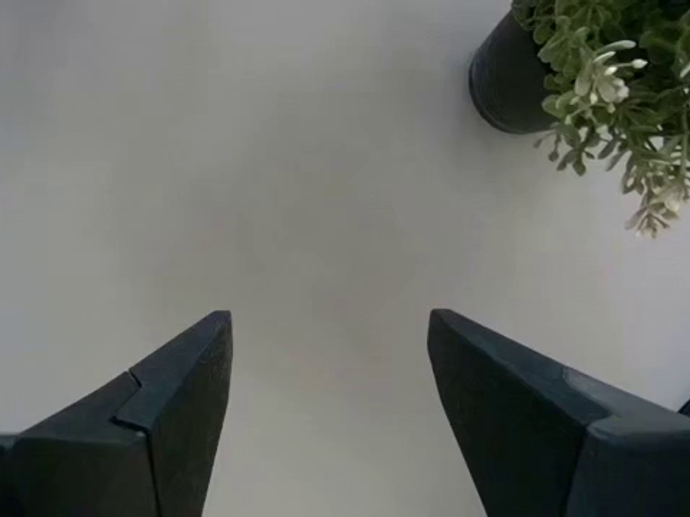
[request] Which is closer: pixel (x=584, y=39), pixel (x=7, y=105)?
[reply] Pixel (x=584, y=39) is nearer the lens.
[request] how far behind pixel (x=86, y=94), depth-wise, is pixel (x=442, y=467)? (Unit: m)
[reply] 0.049 m, approximately.
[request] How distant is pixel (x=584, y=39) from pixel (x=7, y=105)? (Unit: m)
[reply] Just about 0.263 m.
